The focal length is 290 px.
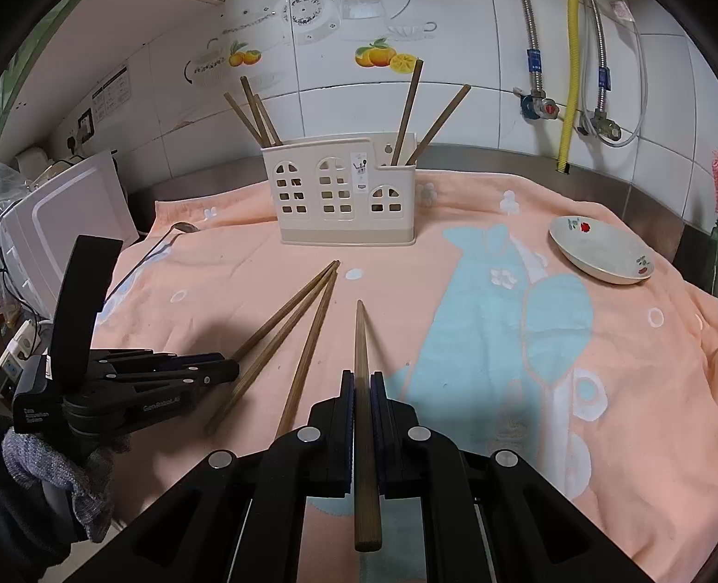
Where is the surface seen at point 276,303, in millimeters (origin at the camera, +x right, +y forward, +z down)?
(-87, 291, 12)

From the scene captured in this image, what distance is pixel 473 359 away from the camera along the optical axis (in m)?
0.212

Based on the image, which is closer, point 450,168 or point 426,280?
point 426,280

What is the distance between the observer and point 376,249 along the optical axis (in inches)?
14.36

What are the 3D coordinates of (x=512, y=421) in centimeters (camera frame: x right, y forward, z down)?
(10.7, 16.2, 8.9)

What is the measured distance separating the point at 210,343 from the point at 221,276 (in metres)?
0.123

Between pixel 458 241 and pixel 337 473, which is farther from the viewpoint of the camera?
pixel 458 241

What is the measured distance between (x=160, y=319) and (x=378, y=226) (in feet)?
0.978

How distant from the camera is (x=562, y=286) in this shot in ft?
0.908

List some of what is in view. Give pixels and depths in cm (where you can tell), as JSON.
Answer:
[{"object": "dish", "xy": [599, 255], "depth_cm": 31.4}, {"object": "chopstick", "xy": [364, 401]}]

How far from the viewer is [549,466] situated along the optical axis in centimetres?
12.8

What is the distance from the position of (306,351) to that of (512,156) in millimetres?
433

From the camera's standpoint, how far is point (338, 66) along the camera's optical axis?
0.355 m

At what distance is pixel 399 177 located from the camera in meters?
0.317

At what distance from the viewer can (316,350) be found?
0.235m

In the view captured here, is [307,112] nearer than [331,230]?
No

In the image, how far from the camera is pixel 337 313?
0.271 metres

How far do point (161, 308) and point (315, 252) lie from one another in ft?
0.720
